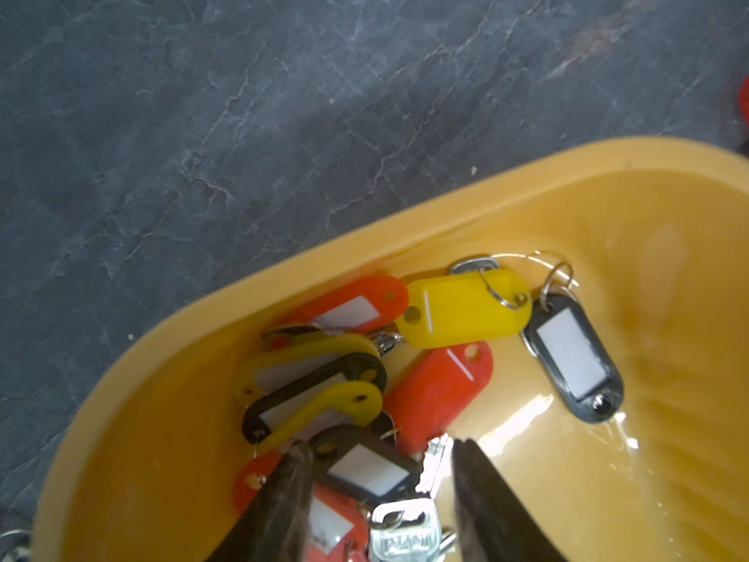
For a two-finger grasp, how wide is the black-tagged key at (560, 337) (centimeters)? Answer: 2.1cm
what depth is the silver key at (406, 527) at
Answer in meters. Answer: 0.113m
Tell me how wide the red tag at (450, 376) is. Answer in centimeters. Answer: 2.2cm
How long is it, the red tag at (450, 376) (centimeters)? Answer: 4.1cm
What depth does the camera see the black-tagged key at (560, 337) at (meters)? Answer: 0.120m
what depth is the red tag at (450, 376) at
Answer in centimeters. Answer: 11.6cm
